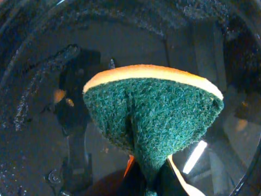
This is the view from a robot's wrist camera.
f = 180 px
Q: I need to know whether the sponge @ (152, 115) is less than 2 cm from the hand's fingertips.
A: nope
